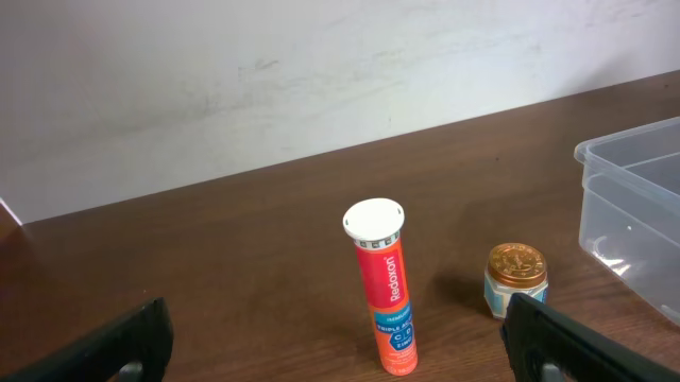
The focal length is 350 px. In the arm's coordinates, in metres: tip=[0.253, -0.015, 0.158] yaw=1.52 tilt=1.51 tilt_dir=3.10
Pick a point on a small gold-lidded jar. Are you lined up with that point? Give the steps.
Small gold-lidded jar: at (514, 278)
Spot straight below the gripper: below the picture
Offset right in the picture ≈ 0.100 m
Offset up in the picture ≈ 0.110 m
Picture right, in the arm's axes = (cos(yaw), sin(yaw)) = (cos(1.52), sin(1.52)) = (0.051, 0.999)
Picture up, in the arm's axes = (-sin(yaw), cos(yaw)) = (-0.999, 0.051)
Move = offset right × picture right + offset up × picture up = 0.100 × (0.051, 0.999) + 0.110 × (-0.999, 0.051) = (-0.105, 0.106) m
Goal = tip + move = (0.253, -0.015) + (-0.105, 0.106) = (0.148, 0.091) m
Length of the move = √((-0.105)² + 0.106²) = 0.149 m
Lined up (within 0.02 m)? 0.149 ≥ 0.02, so no
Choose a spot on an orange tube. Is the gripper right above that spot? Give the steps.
Orange tube: at (385, 287)
Spot straight below the gripper: below the picture
Offset right in the picture ≈ 0.012 m
Offset up in the picture ≈ 0.077 m
Picture right, in the arm's axes = (cos(yaw), sin(yaw)) = (cos(1.52), sin(1.52)) = (0.051, 0.999)
Picture up, in the arm's axes = (-sin(yaw), cos(yaw)) = (-0.999, 0.051)
Move = offset right × picture right + offset up × picture up = 0.012 × (0.051, 0.999) + 0.077 × (-0.999, 0.051) = (-0.076, 0.016) m
Goal = tip + move = (0.253, -0.015) + (-0.076, 0.016) = (0.177, 0.001) m
Length of the move = √((-0.076)² + 0.016²) = 0.078 m
Lined up (within 0.02 m)? 0.078 ≥ 0.02, so no
